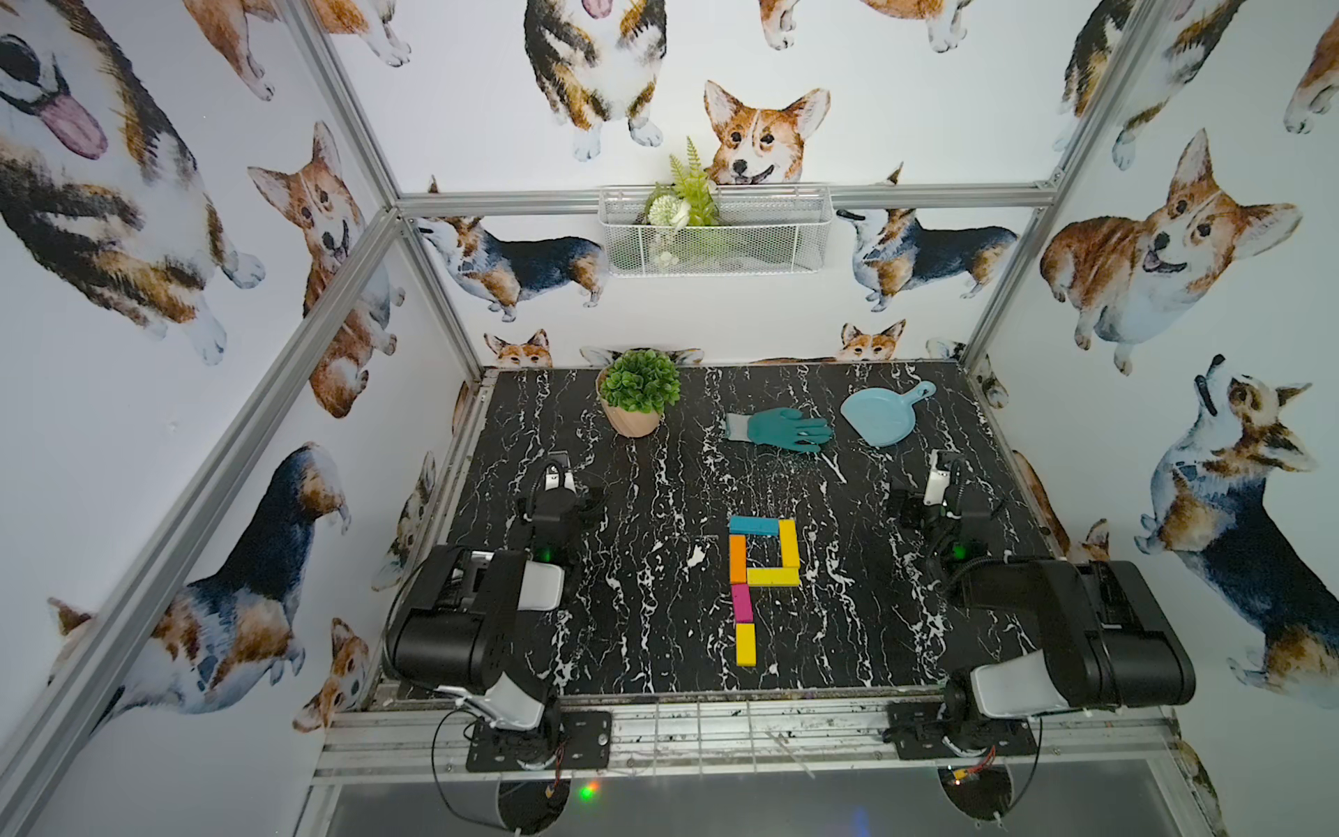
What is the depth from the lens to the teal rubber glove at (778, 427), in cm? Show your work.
Edge pixels: (724, 419), (831, 435)
Real span ≈ 22.8 cm
Span in pixels = √((831 - 724)² + (435 - 419)²) = 108 px
Focal length ≈ 520 px
Distance = focal length · real span / span in pixels = 520 · 22.8 / 108 = 109.8 cm
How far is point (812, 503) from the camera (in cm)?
100.1
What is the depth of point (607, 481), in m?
1.04
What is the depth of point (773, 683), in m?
0.80
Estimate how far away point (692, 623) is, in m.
0.86
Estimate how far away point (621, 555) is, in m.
0.94
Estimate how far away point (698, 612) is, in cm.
87.1
